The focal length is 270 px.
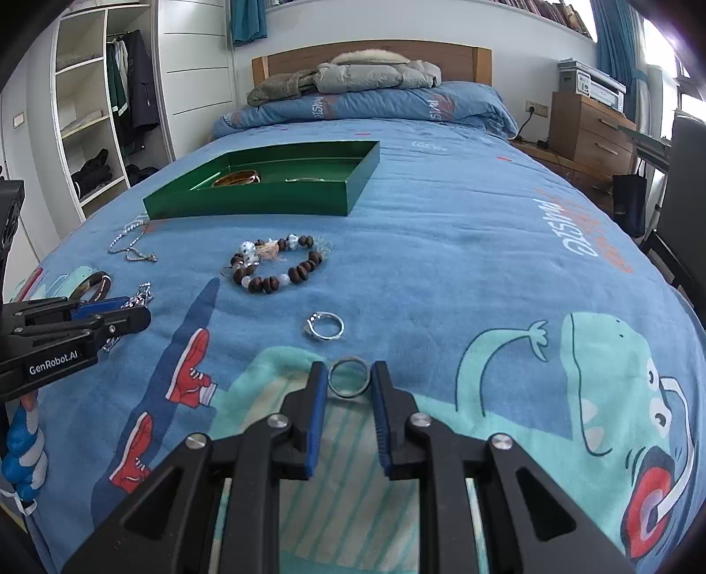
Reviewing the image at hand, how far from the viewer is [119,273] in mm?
214

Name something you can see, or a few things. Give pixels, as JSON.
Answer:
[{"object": "plain grey ring", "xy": [349, 376]}, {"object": "open wardrobe", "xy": [97, 115]}]

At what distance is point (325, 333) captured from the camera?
0.14 meters

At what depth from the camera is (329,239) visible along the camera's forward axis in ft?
0.70

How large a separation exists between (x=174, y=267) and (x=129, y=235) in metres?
0.19

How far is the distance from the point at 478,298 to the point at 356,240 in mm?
104

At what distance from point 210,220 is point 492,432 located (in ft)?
1.03

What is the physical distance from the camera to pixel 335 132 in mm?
712

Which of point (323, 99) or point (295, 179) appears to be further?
point (323, 99)

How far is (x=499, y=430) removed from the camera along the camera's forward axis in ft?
0.31

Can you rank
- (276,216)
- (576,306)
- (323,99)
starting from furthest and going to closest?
(323,99) → (276,216) → (576,306)

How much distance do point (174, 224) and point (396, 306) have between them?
0.29m

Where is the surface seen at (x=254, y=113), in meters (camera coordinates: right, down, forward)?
(-0.499, -0.965, 1.125)

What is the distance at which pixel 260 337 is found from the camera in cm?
14.5

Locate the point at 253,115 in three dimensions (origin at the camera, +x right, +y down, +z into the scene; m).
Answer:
(-0.509, -0.959, 1.127)

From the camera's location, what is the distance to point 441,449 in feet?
0.20

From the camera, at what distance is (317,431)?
0.08 metres

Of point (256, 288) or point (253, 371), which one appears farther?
point (256, 288)
